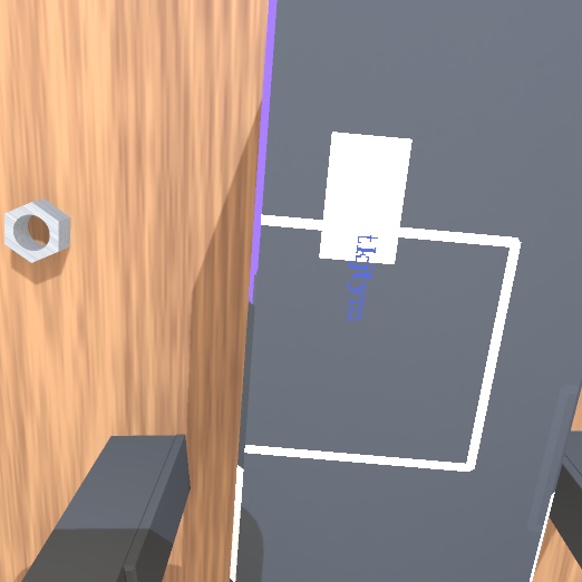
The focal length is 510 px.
| farther from lens, the nut near (22,235) or the box near (419,278) | nut |
| the point at (48,376) range from camera (mm) | 105 |
| point-to-point distance the point at (78,200)–the box near (419,278) (mm) | 69 |
| the point at (5,3) range from camera (mm) | 86 |
| the nut near (22,235) ↔ the point at (106,199) distance (mm) | 17 |
| point-to-point distance the point at (48,376)–the point at (193,353) (mm) | 30 |
| depth reading for the point at (78,200) (mm) | 95 |
| camera range to the point at (106,199) (mm) | 95 |
